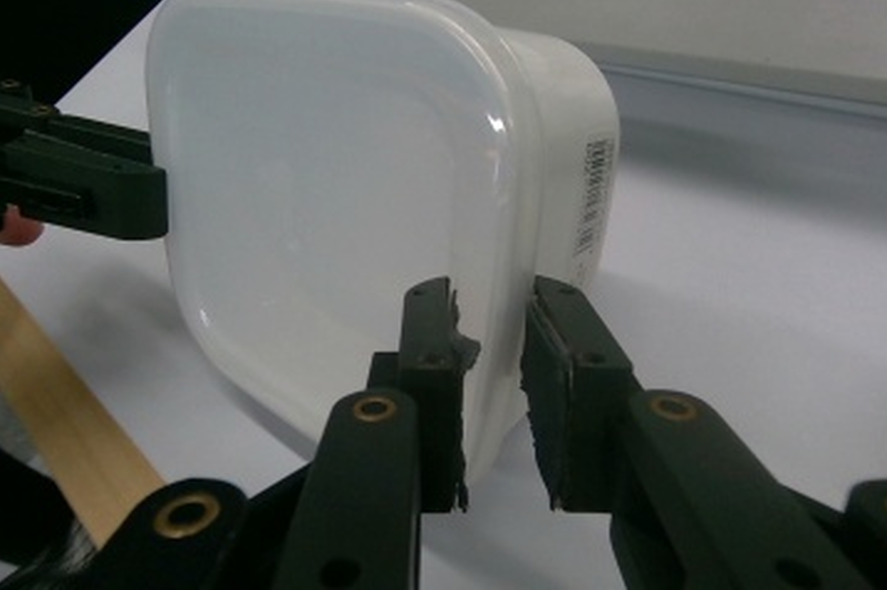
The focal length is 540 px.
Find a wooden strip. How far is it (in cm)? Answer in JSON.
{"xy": [102, 472], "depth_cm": 22.7}
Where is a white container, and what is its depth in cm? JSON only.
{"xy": [382, 135], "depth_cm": 11.1}
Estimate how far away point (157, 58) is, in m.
0.152
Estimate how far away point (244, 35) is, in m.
0.127
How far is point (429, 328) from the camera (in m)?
0.085
